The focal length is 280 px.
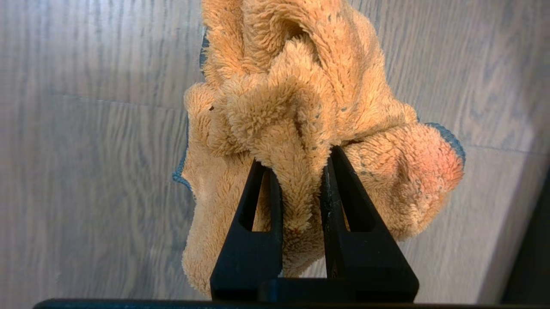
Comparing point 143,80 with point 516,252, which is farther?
point 516,252

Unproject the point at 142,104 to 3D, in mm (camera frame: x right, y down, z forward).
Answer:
(-119, -46, 250)

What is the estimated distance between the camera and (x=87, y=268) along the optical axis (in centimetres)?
27.4

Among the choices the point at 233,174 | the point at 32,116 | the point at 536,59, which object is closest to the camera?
the point at 233,174

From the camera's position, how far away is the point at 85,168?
0.26m

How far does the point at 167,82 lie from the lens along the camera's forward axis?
0.25m

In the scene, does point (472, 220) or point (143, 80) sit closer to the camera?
point (143, 80)

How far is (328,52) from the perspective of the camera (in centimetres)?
10.6

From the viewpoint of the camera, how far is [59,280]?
0.898 feet

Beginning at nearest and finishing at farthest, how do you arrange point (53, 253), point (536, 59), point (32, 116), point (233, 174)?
point (233, 174) < point (32, 116) < point (53, 253) < point (536, 59)

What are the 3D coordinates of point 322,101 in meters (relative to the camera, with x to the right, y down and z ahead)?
(0.018, -0.020, 0.102)

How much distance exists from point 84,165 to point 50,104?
0.197 ft

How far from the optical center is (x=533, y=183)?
12.09 inches

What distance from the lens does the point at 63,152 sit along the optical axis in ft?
0.82

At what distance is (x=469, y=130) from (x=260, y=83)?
299 mm

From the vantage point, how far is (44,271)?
27.0cm

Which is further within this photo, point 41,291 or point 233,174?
point 41,291

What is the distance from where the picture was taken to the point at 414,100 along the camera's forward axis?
0.28 m

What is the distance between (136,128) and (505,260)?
1.447ft

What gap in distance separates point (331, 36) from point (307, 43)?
0.035 feet

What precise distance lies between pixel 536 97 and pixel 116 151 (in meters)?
0.45

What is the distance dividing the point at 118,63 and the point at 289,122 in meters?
0.21

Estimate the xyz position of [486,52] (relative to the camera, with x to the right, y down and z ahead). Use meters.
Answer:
(0.225, -0.108, 0.285)
